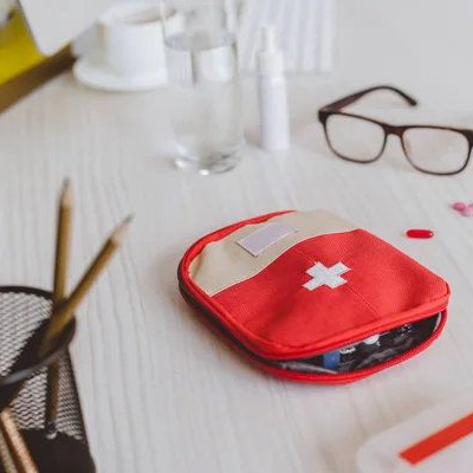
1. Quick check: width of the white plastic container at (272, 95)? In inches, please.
0.9 in
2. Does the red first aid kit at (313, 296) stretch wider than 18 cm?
no
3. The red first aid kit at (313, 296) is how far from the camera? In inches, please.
30.5 in
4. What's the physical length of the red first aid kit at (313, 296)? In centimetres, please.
18.2 cm
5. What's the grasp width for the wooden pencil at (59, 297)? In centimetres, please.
0.6 cm
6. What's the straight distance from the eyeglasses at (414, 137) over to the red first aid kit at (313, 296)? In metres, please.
0.287 m
